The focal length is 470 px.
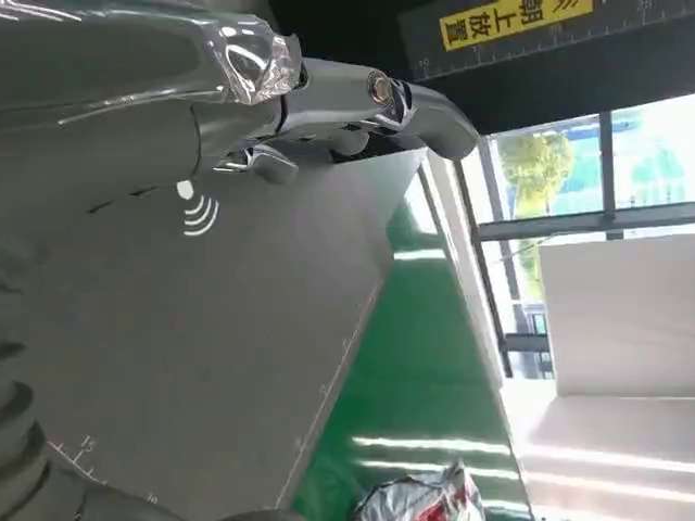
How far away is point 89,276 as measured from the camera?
208 millimetres

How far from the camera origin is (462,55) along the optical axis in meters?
0.31

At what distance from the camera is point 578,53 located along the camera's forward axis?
11.03 inches

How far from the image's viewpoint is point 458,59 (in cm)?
31.3

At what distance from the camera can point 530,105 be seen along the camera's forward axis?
0.31 m

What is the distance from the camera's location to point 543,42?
28.5 cm

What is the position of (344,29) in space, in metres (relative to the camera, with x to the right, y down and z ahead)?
(-0.002, -0.168, 0.337)

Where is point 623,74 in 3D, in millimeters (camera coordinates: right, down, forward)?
(167, -113, 275)

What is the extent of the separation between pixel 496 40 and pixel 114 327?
279mm

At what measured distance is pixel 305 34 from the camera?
35.1 centimetres

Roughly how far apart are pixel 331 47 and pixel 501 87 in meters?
0.13

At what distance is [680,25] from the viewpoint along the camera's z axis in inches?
9.80

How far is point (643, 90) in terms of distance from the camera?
0.28 meters

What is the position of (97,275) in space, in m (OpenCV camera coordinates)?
(-0.113, 0.007, 0.211)
